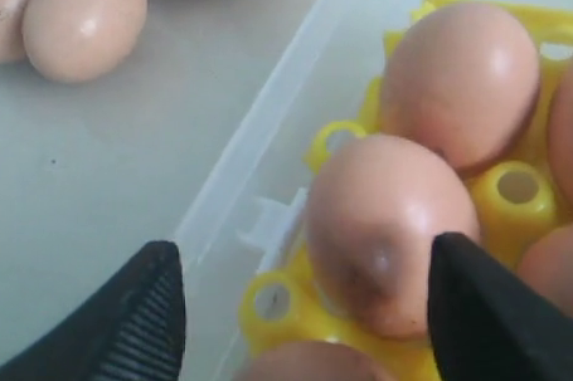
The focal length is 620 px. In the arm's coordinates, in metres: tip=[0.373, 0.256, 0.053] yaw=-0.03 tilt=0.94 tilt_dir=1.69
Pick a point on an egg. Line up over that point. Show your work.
Egg: pixel (385, 229)
Where the gripper would land: (329, 327)
Offset right in the image ~ 0.016 m
Offset up in the image ~ 0.014 m
Image right, in the arm's axes = (cos(yaw), sin(yaw)) = (cos(-0.03), sin(-0.03)) = (1.000, -0.030)
Image up, in the arm's axes = (-sin(yaw), cos(yaw)) = (0.030, 1.000)
Move = offset right * image right + offset up * image up = 0.016 * (1.000, -0.030) + 0.014 * (0.030, 1.000) = (0.016, 0.014) m
Goal = tip + move = (0.373, 0.256) + (0.016, 0.014) = (0.389, 0.270) m
Distance to move = sqrt(0.016**2 + 0.014**2) = 0.021 m
Lined up before moving (within 0.02 m)? 0.021 >= 0.02, so no
